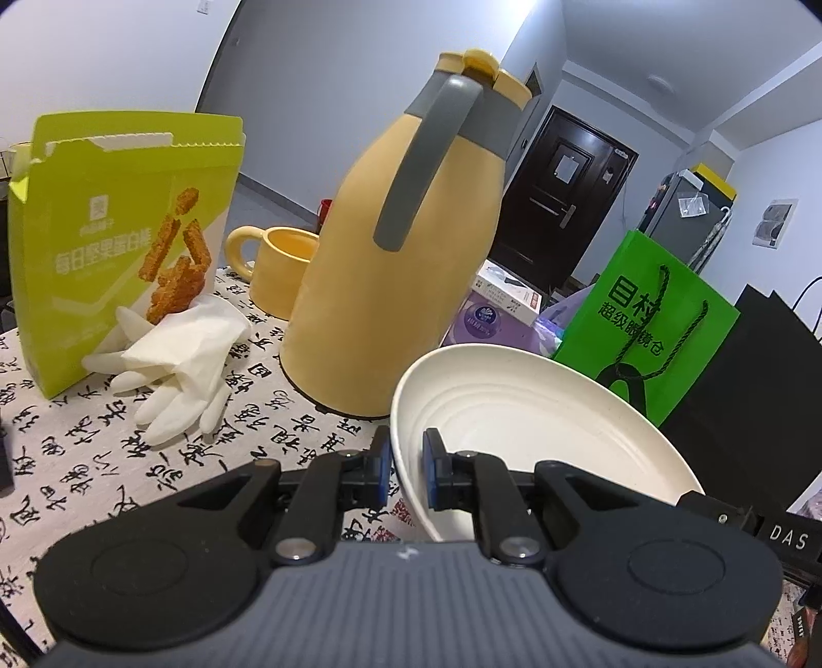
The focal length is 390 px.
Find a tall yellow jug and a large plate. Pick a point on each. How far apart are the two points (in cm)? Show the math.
Tall yellow jug: at (409, 228), depth ≈ 25.6 cm
Large plate: at (512, 404), depth ≈ 23.0 cm
Difference in the image plane ≈ 13.3 cm
Depth difference = 25.6 - 23.0 = 2.6 cm
Total distance = √(difference in the image plane² + depth difference²) = √(13.3² + 2.6²) = 13.6 cm
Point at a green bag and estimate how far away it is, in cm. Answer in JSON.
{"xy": [652, 323], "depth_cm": 40.1}
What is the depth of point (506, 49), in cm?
207.1
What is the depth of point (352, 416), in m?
0.358
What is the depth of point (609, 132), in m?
3.790
